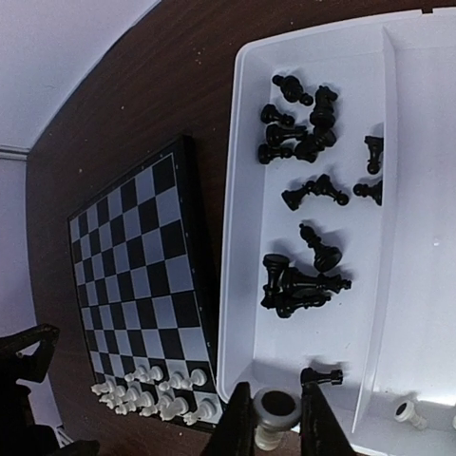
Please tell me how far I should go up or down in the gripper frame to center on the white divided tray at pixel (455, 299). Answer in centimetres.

Move the gripper 2.3 centimetres down.

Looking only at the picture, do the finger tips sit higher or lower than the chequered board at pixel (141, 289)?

In the picture, the finger tips appear lower than the chequered board at pixel (141, 289).

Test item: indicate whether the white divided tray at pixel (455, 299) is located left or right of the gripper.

Going by the photo, right.

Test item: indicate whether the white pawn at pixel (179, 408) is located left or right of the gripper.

Going by the photo, left.

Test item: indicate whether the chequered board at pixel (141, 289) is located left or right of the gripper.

Going by the photo, left.

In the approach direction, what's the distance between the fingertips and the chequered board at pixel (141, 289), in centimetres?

19.6 centimetres ahead.

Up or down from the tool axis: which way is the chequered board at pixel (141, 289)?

You'd move down.

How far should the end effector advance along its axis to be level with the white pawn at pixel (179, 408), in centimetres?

About 11.3 centimetres, forward only.

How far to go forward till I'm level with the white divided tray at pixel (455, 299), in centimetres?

Something like 7.7 centimetres.

